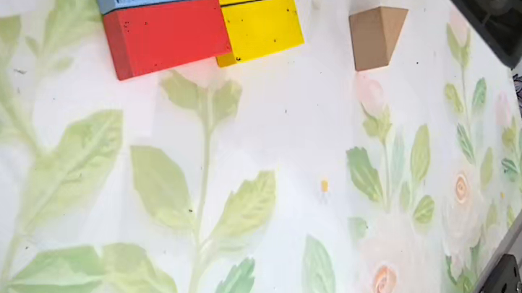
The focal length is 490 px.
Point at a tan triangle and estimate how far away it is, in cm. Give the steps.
Position in the image: (376, 35)
Edge pixels: (377, 7), (384, 66)
Size in the image = √((384 - 377)² + (66 - 7)²) = 59 px
Actual size ≈ 4.1 cm
Depth = focal length × actual size / size in the image = 490 × 4.1 / 59 = 34.1 cm
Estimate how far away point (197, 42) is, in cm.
24.9
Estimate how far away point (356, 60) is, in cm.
37.0
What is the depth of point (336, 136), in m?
0.344
